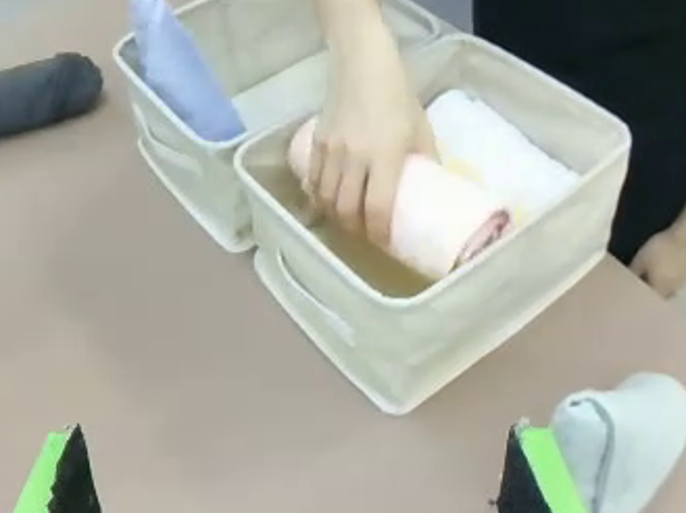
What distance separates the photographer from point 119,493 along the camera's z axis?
1.905ft

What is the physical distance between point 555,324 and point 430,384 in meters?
0.137

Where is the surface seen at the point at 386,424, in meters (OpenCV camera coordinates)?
(0.037, 0.137, 0.612)

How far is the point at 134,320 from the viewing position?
2.255 feet

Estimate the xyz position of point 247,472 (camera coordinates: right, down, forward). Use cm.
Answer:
(-7.5, 17.3, 58.9)

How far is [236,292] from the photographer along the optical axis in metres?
0.701

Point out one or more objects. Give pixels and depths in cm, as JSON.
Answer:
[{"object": "grey-green cone towel", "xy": [622, 441], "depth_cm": 41.4}, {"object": "pale pink roll", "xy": [430, 213], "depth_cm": 56.4}, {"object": "light blue cone-folded towel", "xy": [184, 63], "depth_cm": 70.7}, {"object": "white roll", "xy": [503, 144], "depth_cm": 70.1}, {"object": "dark grey rolled towel", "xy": [17, 101], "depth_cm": 82.5}]

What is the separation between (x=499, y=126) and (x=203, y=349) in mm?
348

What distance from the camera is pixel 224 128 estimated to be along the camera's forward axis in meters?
0.723

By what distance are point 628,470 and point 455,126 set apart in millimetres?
378

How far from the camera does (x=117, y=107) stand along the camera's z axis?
88.2 cm

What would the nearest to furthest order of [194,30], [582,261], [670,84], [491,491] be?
[491,491] → [582,261] → [670,84] → [194,30]

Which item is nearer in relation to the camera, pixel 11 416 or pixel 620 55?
pixel 11 416

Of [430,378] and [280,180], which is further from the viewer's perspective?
[280,180]

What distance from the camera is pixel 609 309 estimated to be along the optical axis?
67.1 cm

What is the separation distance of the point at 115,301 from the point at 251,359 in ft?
0.498

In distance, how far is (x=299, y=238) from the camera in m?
0.560

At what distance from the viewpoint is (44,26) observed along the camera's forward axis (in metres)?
1.019
